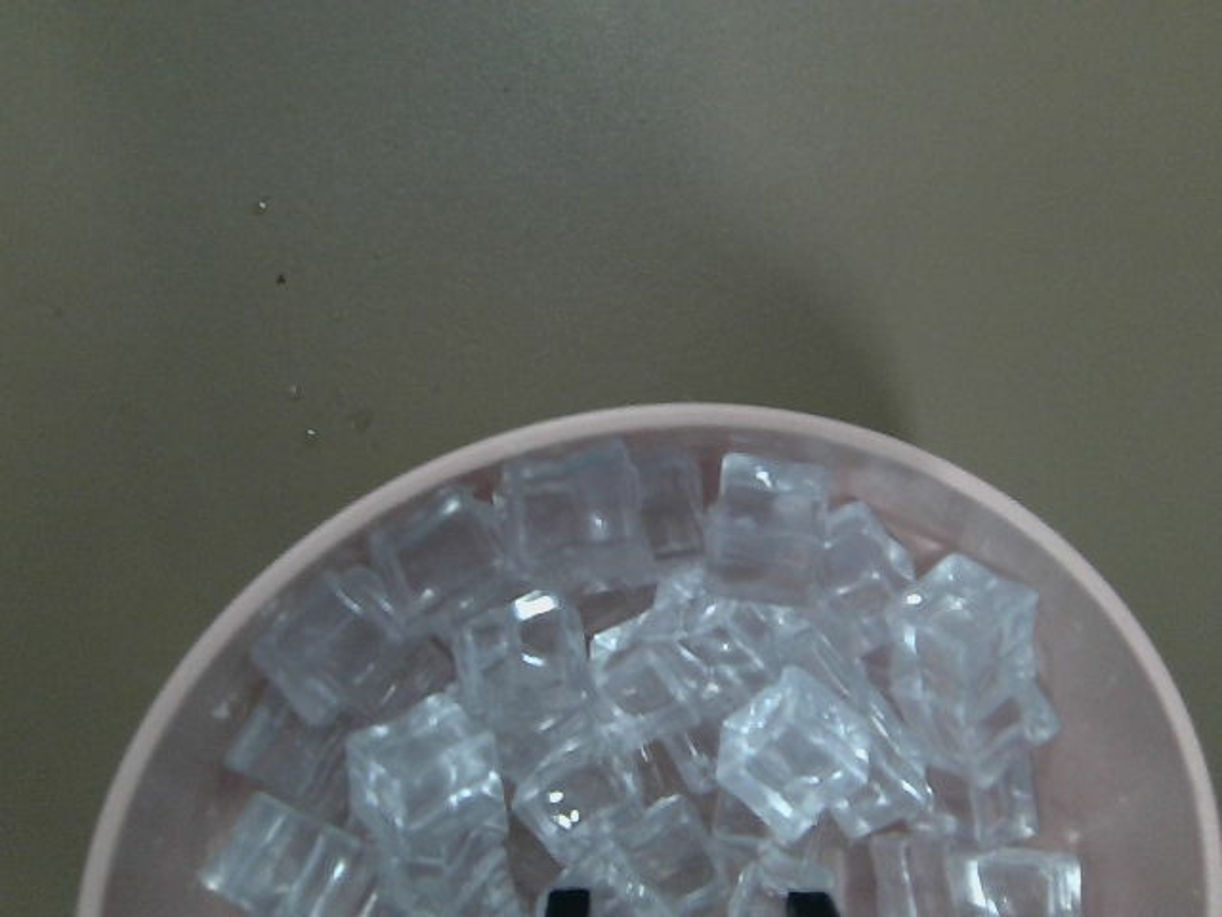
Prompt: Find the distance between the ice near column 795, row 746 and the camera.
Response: About 0.183 metres from the camera.

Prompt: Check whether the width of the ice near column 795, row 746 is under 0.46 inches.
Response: no

